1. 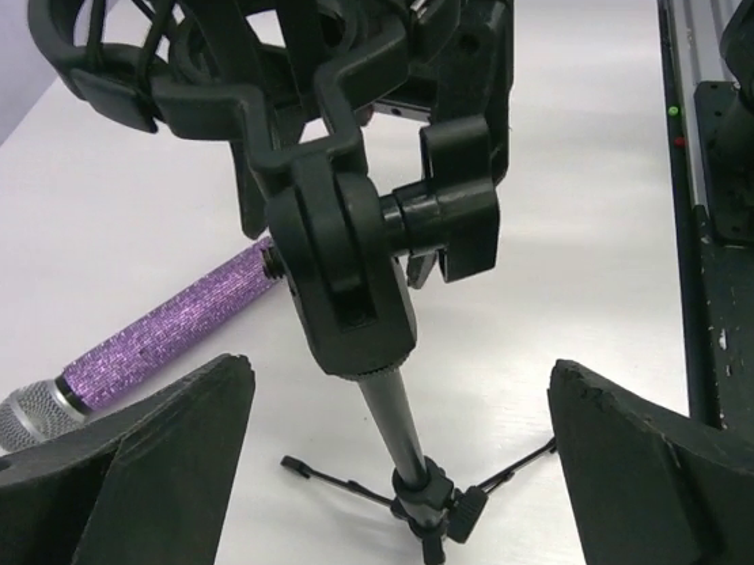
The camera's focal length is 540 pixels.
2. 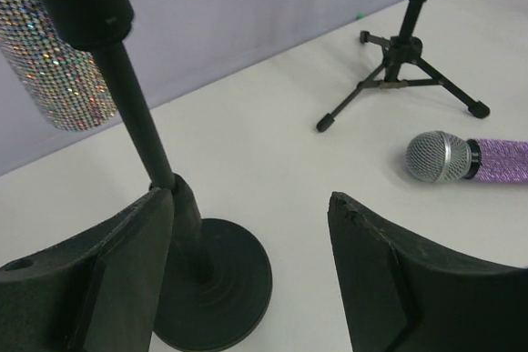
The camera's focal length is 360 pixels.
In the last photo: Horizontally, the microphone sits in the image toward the right.
